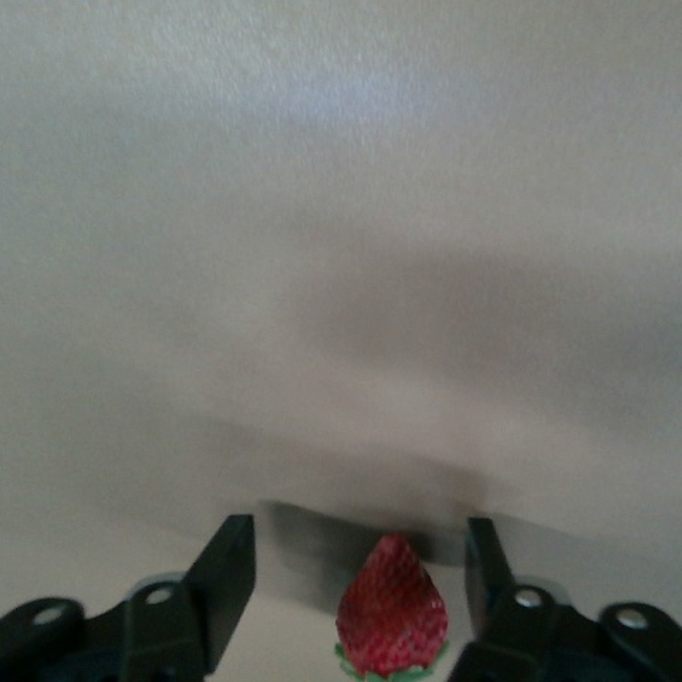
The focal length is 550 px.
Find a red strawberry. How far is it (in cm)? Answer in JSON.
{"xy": [391, 617], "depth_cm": 13.7}
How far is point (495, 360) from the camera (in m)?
0.141
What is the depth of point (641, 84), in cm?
12.0
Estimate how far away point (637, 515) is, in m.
0.147
